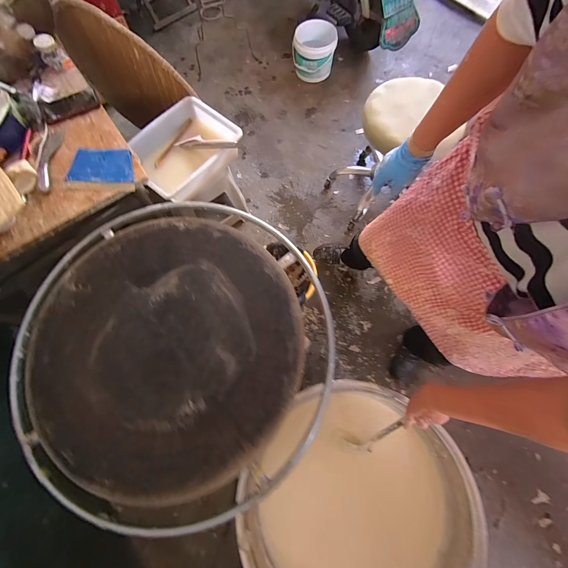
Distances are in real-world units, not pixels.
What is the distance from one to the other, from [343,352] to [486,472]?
2.151ft

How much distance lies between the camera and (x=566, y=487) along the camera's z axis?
99.5cm

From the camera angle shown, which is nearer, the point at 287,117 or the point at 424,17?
the point at 287,117

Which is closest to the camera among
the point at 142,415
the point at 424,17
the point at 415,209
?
the point at 142,415

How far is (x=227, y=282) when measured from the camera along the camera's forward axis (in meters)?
0.59

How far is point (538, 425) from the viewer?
33.4 centimetres

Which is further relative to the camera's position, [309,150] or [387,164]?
[309,150]

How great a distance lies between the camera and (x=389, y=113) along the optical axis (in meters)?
0.89

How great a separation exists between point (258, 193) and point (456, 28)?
5.329 feet

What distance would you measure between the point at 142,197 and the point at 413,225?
85.9 centimetres

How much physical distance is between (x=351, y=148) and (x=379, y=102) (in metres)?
0.50

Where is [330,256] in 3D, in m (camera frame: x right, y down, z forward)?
(0.201, -0.116, 1.149)

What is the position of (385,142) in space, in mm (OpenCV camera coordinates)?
(346, -485, 917)

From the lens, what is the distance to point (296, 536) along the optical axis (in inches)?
29.07

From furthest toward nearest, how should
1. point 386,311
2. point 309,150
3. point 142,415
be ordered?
1. point 309,150
2. point 386,311
3. point 142,415

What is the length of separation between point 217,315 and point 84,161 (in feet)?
1.89

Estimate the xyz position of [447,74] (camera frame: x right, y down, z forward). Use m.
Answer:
(0.947, -1.214, 1.551)

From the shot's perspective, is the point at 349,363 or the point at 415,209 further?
the point at 349,363

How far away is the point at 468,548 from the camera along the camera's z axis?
63.8 centimetres

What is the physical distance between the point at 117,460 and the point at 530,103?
2.449 ft

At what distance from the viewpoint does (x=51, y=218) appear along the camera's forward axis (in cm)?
67.1

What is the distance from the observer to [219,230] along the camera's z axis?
2.091 feet

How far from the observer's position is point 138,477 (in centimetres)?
48.5
